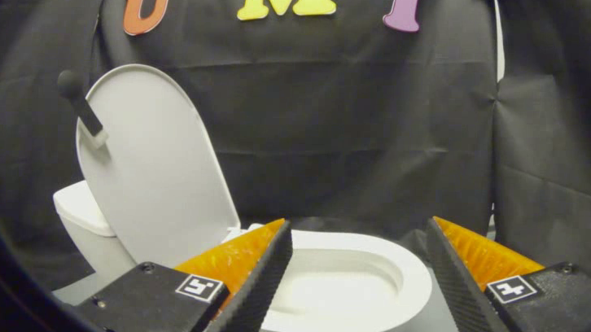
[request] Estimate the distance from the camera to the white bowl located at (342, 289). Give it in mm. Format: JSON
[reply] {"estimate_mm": 546}
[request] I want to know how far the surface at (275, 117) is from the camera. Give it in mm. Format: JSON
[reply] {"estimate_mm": 1057}
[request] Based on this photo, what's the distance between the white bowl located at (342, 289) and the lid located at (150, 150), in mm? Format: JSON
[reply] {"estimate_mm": 518}
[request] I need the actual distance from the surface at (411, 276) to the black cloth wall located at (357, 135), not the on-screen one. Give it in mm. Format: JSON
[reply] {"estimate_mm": 744}
